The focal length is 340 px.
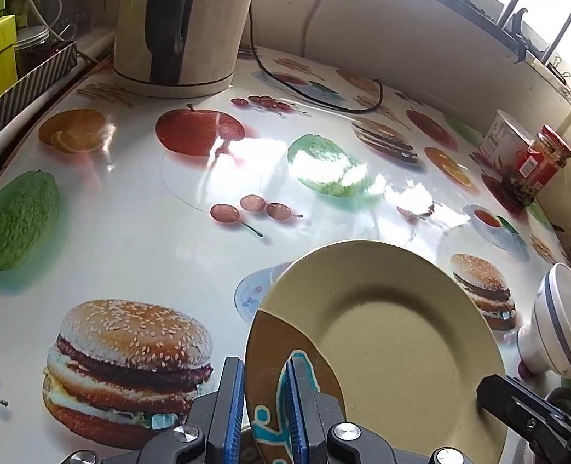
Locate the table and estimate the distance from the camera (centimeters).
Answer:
(133,242), 20.1 centimeters

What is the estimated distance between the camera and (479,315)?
0.165m

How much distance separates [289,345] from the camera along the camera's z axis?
12.6 cm

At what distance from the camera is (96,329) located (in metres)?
0.159

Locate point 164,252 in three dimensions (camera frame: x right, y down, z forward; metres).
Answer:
(-0.077, 0.012, 0.204)

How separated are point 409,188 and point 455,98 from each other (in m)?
0.393

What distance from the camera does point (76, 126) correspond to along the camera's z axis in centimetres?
25.6

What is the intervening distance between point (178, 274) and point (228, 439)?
5.49 inches

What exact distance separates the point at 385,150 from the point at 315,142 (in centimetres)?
9.5

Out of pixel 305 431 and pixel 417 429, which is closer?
pixel 305 431

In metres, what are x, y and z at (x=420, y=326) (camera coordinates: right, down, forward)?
(0.072, 0.047, 0.162)

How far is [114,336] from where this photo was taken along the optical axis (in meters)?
0.160

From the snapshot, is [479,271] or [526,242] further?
[526,242]

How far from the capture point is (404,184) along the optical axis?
344 mm

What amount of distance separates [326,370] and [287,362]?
27mm

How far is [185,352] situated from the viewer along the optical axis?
0.550 feet

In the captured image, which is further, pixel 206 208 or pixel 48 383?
pixel 206 208

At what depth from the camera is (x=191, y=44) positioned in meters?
0.285
